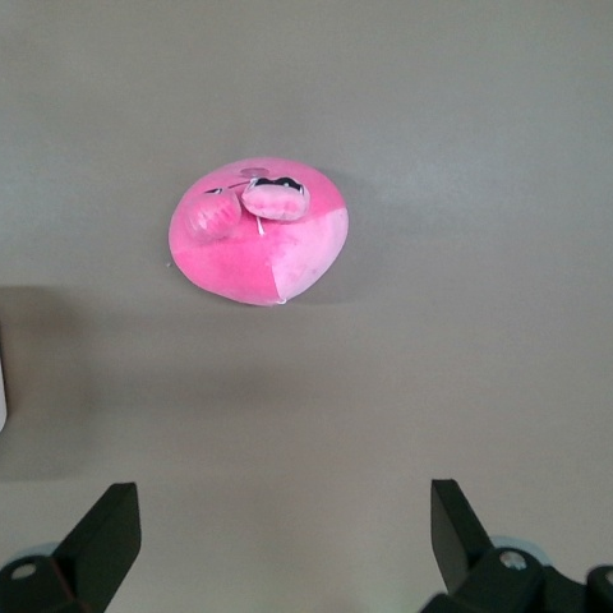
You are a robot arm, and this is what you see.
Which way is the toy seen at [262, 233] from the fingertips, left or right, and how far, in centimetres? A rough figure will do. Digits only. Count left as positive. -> 4
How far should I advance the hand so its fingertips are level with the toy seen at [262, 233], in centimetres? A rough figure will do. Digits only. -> 30
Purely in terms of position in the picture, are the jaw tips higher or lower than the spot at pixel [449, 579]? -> higher
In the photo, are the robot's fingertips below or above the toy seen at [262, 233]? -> below
